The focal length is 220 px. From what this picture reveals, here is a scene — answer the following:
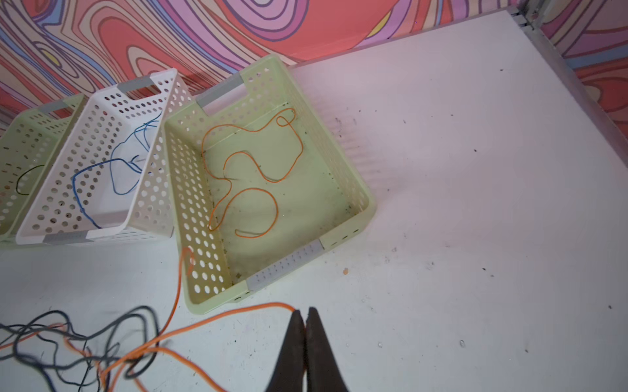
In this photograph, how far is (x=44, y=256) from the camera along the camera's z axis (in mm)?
413

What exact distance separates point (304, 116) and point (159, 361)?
0.37 m

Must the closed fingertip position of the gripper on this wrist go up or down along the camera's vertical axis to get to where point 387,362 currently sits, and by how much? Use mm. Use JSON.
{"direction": "down", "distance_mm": 111}

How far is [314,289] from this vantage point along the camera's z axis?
27.0 cm

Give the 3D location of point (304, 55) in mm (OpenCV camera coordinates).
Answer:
(5, -279, 468)

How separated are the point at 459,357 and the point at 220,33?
591 mm

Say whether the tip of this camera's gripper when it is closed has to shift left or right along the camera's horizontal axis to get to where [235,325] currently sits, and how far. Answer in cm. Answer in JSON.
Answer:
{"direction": "left", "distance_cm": 8.1}

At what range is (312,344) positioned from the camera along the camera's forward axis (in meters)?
0.07

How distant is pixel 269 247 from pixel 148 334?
0.652 feet

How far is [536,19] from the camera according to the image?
38.6 centimetres

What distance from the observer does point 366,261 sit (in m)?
0.27

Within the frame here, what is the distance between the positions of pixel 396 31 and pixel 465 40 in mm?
124

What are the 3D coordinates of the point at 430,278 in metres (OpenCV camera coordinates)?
(0.144, 0.088, 0.245)

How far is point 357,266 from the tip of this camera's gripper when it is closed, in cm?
18.9

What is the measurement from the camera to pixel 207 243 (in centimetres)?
29.0

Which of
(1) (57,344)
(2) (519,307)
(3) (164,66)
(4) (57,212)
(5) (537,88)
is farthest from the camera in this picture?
(3) (164,66)

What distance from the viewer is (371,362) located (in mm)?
228

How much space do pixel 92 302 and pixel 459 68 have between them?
676 millimetres

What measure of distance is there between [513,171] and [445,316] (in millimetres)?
186

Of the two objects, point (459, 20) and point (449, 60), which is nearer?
point (449, 60)

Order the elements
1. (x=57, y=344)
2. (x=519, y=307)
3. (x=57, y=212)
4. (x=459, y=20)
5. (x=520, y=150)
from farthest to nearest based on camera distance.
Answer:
(x=459, y=20), (x=57, y=212), (x=57, y=344), (x=520, y=150), (x=519, y=307)

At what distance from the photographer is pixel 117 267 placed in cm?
36.0

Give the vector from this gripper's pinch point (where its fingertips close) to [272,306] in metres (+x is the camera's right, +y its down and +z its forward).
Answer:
(-0.035, 0.080, 0.180)

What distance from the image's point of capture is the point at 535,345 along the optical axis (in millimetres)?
203

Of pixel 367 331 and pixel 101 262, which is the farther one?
pixel 101 262

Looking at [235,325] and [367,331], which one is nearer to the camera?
[367,331]

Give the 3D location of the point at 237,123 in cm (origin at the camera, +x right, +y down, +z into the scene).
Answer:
(-11.6, -12.2, 40.1)
